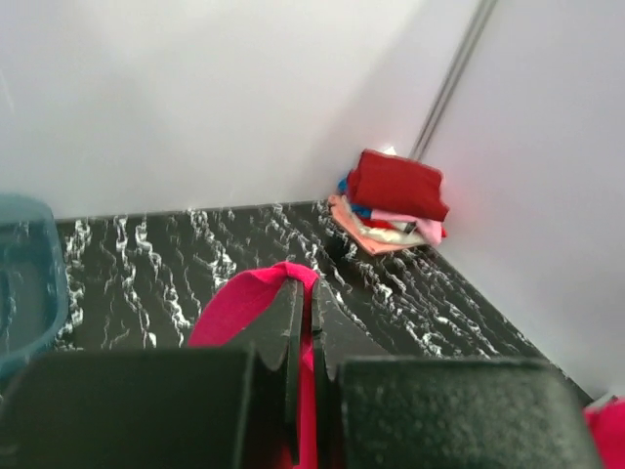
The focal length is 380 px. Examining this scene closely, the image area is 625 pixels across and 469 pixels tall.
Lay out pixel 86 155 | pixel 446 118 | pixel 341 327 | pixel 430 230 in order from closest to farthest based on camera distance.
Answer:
pixel 341 327 → pixel 86 155 → pixel 430 230 → pixel 446 118

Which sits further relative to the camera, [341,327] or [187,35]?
[187,35]

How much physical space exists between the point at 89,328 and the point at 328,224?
1.972 ft

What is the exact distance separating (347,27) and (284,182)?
1.254ft

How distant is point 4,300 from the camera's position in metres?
0.590

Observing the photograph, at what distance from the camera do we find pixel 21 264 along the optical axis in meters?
0.647

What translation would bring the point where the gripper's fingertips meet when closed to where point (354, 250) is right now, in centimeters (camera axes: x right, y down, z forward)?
(10.1, 1.2, 79.9)

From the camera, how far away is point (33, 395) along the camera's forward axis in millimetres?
31

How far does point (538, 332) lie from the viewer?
878mm

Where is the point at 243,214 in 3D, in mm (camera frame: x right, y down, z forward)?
(-174, -58, 942)

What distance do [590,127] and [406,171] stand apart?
1.283 feet

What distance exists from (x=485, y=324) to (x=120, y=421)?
944 mm

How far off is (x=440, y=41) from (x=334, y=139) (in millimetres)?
349

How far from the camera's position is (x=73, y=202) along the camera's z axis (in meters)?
0.751

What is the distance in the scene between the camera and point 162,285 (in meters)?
0.700

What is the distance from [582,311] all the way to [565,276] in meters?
0.079

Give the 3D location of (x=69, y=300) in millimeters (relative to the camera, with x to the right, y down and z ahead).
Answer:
(-404, 103, 624)

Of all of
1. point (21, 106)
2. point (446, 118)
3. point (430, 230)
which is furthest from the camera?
point (446, 118)

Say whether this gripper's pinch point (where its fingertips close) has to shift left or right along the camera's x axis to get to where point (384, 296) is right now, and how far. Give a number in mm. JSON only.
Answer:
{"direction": "right", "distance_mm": 158}

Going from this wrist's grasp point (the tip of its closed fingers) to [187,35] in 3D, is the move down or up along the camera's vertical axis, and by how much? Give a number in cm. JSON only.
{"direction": "up", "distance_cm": 36.7}

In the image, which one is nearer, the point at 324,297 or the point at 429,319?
the point at 324,297

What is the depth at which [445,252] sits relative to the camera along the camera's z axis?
1.053 metres

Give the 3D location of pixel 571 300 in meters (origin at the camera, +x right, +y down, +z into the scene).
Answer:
(0.561, 0.136, 0.820)

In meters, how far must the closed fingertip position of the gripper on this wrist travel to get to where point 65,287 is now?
0.548

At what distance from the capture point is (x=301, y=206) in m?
1.041

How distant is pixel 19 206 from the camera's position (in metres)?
0.684

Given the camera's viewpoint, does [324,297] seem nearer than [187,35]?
Yes
